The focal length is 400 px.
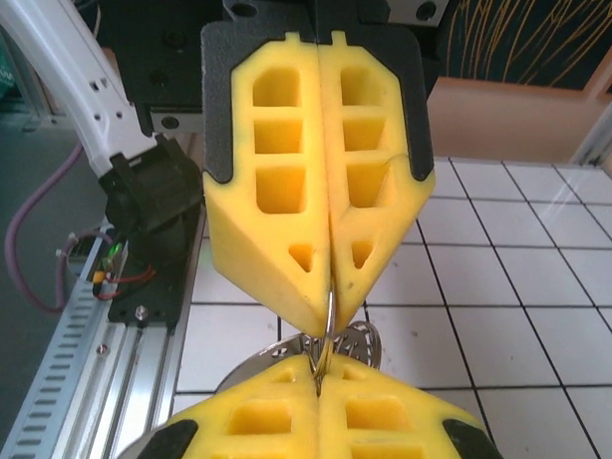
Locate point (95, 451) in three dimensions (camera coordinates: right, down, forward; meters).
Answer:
(-0.178, 0.187, 0.328)

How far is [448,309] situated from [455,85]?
0.413 m

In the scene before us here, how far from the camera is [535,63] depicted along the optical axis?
657mm

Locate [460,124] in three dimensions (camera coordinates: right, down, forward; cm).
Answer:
(28.7, -19.5, 72.6)

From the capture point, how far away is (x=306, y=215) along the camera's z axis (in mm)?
80

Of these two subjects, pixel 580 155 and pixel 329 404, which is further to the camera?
pixel 580 155

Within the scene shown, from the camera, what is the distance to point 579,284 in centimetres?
51.5

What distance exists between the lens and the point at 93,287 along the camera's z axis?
42.4 cm

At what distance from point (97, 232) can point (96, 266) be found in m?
0.047

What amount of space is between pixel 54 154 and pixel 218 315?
0.383m

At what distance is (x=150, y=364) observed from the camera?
384 mm

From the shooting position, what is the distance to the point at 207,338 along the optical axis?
1.342 feet

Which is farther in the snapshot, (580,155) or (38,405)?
(580,155)

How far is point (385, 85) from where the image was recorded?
91 millimetres

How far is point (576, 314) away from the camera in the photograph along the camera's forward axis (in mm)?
481

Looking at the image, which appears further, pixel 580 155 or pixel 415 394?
pixel 580 155

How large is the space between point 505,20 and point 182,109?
0.655 m

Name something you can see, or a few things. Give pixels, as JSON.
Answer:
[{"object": "keyring", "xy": [331, 313]}]
